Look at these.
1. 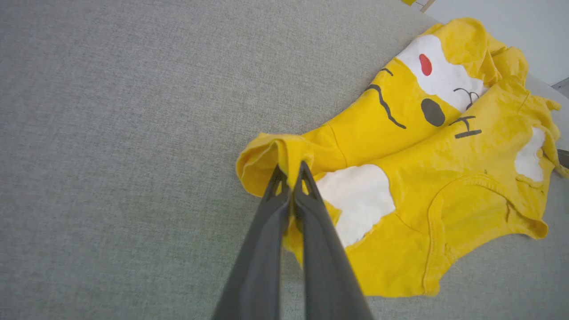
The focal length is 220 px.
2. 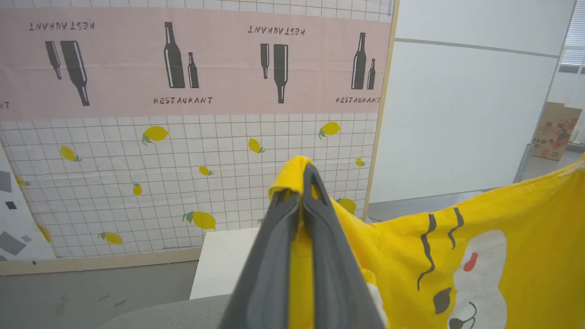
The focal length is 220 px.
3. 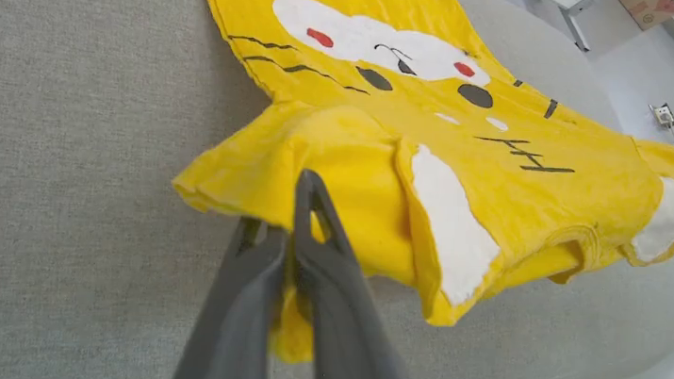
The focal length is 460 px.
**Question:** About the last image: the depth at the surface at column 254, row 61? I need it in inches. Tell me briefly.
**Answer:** I'd say 11.2 inches.

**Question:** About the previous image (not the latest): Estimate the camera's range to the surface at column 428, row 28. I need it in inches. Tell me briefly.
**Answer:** Looks like 36.1 inches.

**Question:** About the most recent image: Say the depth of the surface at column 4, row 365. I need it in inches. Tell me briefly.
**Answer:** Somewhere near 7.3 inches.

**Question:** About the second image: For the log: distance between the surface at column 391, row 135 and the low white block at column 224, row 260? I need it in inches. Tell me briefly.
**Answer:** Just about 35.7 inches.

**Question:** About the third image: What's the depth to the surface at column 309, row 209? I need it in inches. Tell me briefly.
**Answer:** I'd estimate 3.7 inches.

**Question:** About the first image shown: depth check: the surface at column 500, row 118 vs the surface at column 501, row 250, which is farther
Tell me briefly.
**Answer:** The surface at column 500, row 118 is the farther one.

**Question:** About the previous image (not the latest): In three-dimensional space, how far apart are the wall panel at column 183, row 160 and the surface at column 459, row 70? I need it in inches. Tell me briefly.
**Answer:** Around 49.3 inches, point to point.

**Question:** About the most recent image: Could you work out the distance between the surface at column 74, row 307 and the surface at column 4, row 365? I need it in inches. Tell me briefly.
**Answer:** That's roughly 1.4 inches.

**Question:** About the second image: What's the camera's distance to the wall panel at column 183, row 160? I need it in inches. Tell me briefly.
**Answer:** About 29.6 inches.

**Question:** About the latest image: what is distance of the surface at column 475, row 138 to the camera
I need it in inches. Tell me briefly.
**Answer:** Depth: 12.7 inches.

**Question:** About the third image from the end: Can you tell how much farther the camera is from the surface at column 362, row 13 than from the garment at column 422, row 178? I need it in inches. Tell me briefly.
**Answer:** Roughly 3.0 inches farther from the camera.

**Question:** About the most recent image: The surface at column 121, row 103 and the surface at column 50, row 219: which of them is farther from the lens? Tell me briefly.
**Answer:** The surface at column 121, row 103 sits farther back.

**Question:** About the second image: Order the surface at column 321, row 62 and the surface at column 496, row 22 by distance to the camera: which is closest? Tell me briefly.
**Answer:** the surface at column 321, row 62

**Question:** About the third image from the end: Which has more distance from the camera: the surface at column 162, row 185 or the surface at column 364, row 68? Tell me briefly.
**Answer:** The more distant is the surface at column 364, row 68.

